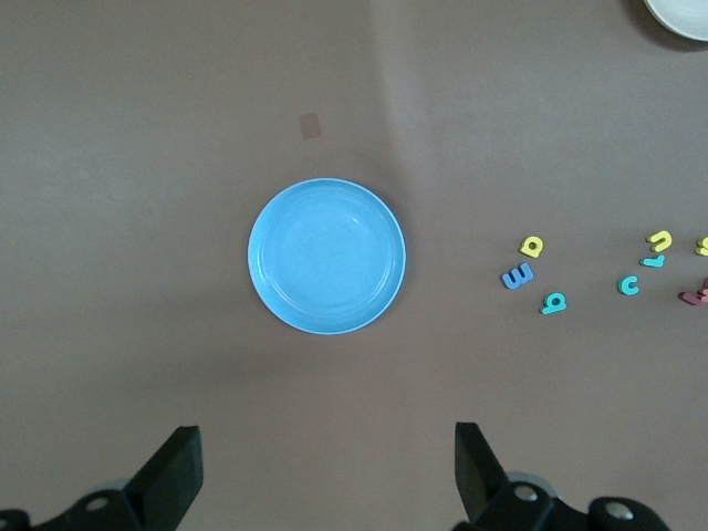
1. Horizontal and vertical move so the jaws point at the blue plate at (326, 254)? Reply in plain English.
About 30 millimetres left and 47 millimetres up.
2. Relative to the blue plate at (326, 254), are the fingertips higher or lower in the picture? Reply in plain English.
The fingertips are lower in the picture.
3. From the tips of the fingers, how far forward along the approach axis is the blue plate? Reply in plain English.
Estimated 398 millimetres.
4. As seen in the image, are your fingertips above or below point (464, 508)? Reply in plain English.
The fingertips appear above point (464, 508) in the image.
